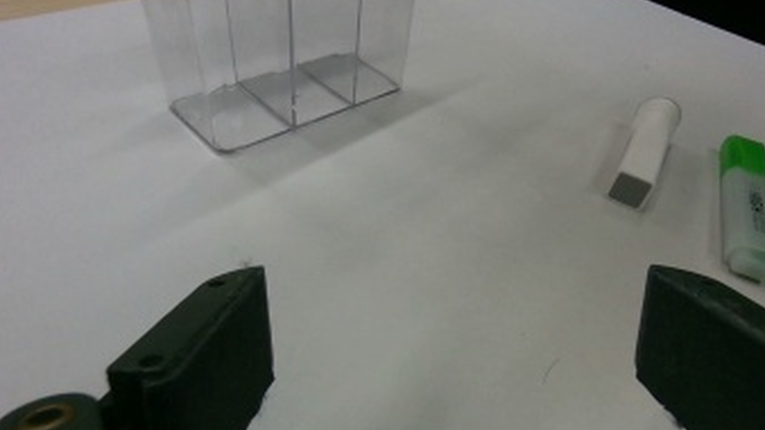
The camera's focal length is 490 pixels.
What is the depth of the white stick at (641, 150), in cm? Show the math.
Real size ≈ 2.0 cm
Endpoints: (627, 145), (663, 158)
Size in the image = √((663 - 627)² + (158 - 145)²) = 38 px
Distance = focal length × real size / size in the image = 490 × 2.0 / 38 = 25.8 cm
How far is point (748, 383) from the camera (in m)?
0.073
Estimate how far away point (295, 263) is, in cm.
20.3
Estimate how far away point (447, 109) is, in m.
0.304
